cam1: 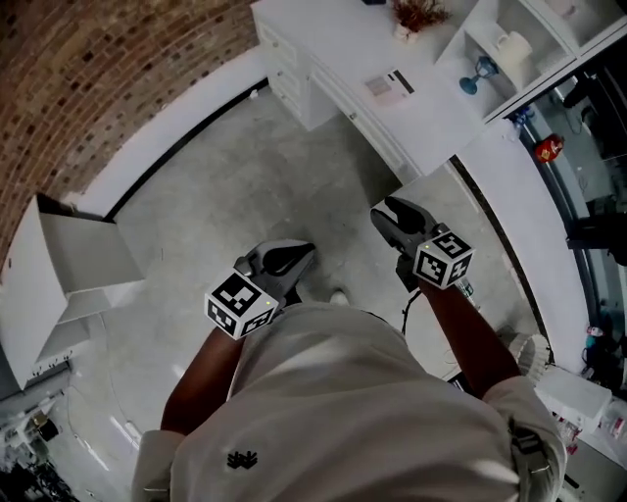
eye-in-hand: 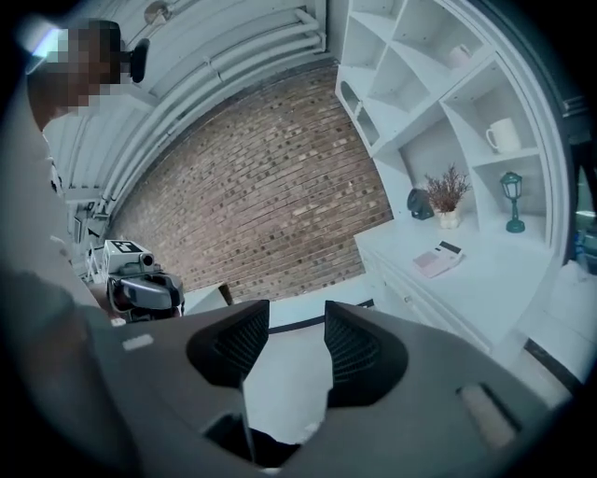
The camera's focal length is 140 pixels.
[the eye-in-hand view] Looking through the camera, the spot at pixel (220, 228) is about 1.27 m away.
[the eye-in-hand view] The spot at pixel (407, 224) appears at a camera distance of 0.77 m.
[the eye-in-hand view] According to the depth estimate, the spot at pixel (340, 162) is 1.08 m from the camera.
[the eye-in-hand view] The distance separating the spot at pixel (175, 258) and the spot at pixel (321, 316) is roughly 1.82 m.
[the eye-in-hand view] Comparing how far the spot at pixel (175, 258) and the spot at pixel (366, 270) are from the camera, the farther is the spot at pixel (175, 258).
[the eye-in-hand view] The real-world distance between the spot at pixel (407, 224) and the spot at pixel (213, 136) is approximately 1.85 m.
